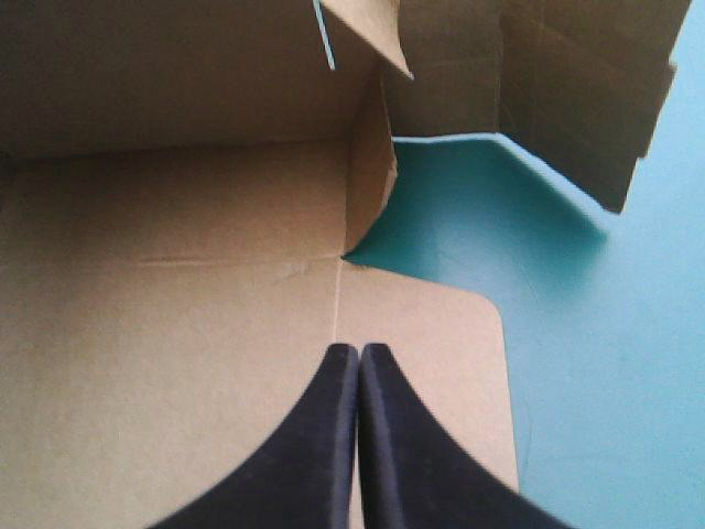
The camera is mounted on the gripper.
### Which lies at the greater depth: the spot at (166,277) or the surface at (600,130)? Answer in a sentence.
Depth comparison of the spot at (166,277) and the surface at (600,130): the farther is the spot at (166,277).

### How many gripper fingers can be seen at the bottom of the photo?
Two fingers.

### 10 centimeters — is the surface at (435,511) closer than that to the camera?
yep

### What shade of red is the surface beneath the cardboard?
It isn't red; it's teal blue.

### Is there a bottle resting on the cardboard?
No, there is no bottle on the cardboard.

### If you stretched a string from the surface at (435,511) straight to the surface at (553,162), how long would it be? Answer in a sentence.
The real-world distance between the surface at (435,511) and the surface at (553,162) is approximately 30.8 centimeters.

